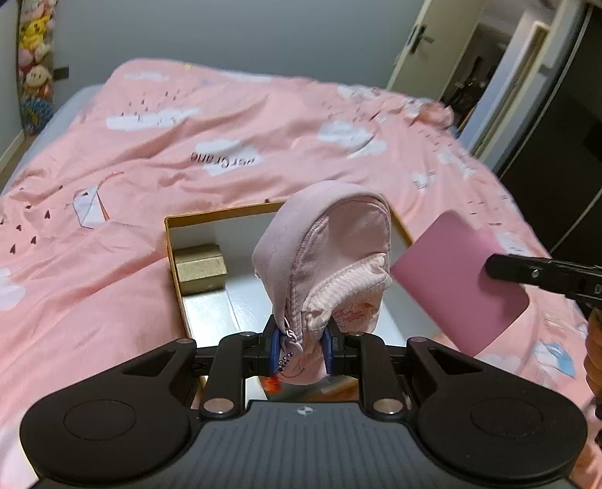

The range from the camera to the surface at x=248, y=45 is 58.4 inches.
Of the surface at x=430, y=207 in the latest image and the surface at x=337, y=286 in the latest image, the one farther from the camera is the surface at x=430, y=207 in the latest image.
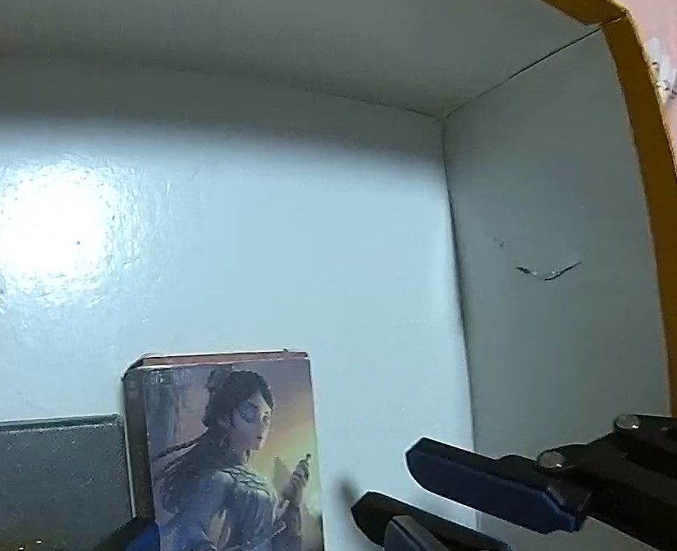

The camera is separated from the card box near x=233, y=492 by 6.7 inches.
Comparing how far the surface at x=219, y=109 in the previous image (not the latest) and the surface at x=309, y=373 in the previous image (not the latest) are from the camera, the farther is the surface at x=219, y=109 in the previous image (not the latest).
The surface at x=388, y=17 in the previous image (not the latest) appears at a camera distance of 56.8 inches.
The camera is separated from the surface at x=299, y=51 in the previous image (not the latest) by 62.8 inches.
